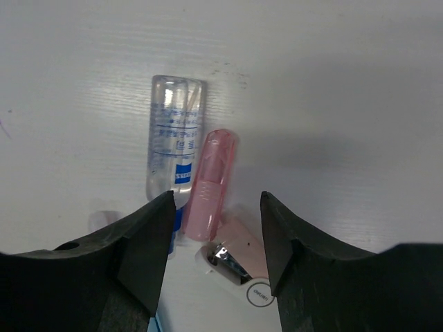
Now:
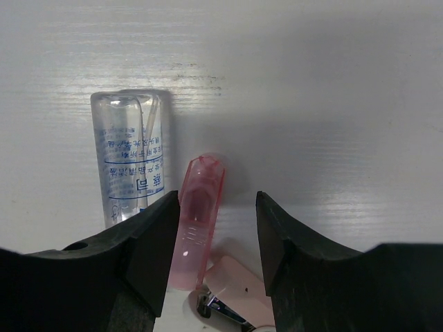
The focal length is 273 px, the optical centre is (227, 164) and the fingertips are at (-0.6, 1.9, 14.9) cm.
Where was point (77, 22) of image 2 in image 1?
[147, 25]
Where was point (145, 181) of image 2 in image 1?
[182, 143]
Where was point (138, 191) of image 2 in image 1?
[176, 150]
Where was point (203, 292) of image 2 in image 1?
[212, 247]
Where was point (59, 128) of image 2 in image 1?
[122, 99]
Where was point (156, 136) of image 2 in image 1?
[195, 111]
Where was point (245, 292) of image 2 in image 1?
[247, 246]
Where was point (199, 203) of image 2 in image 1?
[214, 166]
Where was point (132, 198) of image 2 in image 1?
[172, 155]
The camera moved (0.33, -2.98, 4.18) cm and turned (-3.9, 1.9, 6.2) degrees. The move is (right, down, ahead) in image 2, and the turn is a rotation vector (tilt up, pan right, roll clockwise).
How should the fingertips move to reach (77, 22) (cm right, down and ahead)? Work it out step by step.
Match in image 1: (147, 25)
Lens distortion: small
Without the rotation = (147, 25) rotated by (3.9, -1.9, -6.2) degrees = (117, 10)
Parallax in x = 117 − 77 = 40 px
Pixels from centre = 117 − 227 = -110 px
Depth = (focal length × move right − pixels from centre × move ahead) ÷ parallax = (273 × 0.33 − (-110) × 4.18) ÷ 40 = (90.09 − (-459.8)) ÷ 40 = 549.89 ÷ 40 = 13.7 cm
Right of the camera ≈ -7.6 cm
Down from the camera ≈ -7.2 cm
From the fingertips = (right, down, depth) − fingertips = (-7.6, -7.2, 13.7) − (-0.6, 1.9, 14.9) = (-7.0, -9.1, -1.2) cm
Would closing now pinch that exact spot? no
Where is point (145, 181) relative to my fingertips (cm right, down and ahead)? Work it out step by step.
Match in image 1: (182, 143)
Lens distortion: small
Without the rotation = (182, 143) rotated by (3.9, -1.9, -6.2) degrees = (169, 130)
Parallax in y = 130 − 181 = -51 px
Pixels from centre = 130 − 164 = -34 px
Depth = (focal length × move down − pixels from centre × move ahead) ÷ parallax = (273 × (-2.98) − (-34) × 4.18) ÷ (-51) = (-813.54 − (-142.12)) ÷ (-51) = -671.42 ÷ (-51) = 13.2 cm
Right of the camera = (x − centre x) × depth ÷ focal length = (145 − 227) × 13.2 ÷ 273 = -4.0 cm
Down from the camera = (y − centre y) × depth ÷ focal length = (181 − 164) × 13.2 ÷ 273 = 0.8 cm
From the fingertips = (right, down, depth) − fingertips = (-4.0, 0.8, 13.2) − (-0.6, 1.9, 14.9) = (-3.4, -1.1, -1.7) cm
Would closing now pinch that exact spot? no
